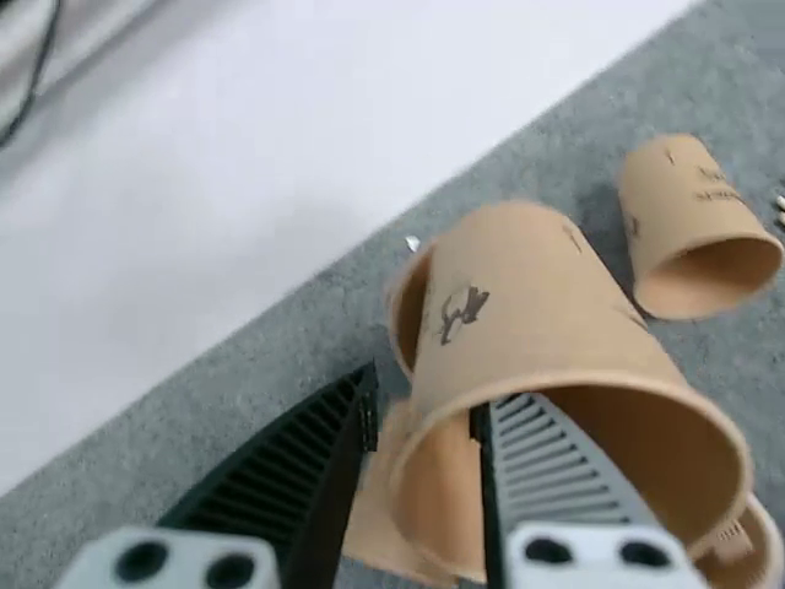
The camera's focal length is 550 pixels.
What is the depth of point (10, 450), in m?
0.470
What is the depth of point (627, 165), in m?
0.338
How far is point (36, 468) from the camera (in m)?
0.500
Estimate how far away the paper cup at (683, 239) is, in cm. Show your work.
True span ≈ 10.2 cm
Edge pixels: (624, 164), (734, 304)
Span in pixels = √((734 − 624)² + (304 − 164)²) = 178 px
Distance from the camera = focal length × true span ÷ span in pixels = 550 × 10.2 ÷ 178 = 31.5 cm
